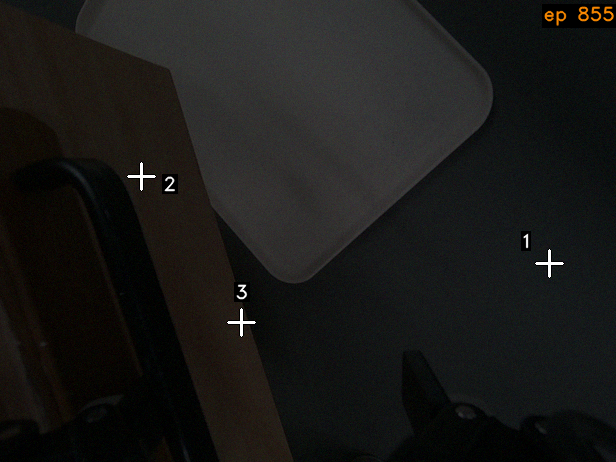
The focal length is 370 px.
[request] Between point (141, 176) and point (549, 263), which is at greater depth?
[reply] I'd go with point (549, 263).
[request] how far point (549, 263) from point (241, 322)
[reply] It comes to 26.4cm.
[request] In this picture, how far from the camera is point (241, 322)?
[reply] Estimated at 21.2cm.
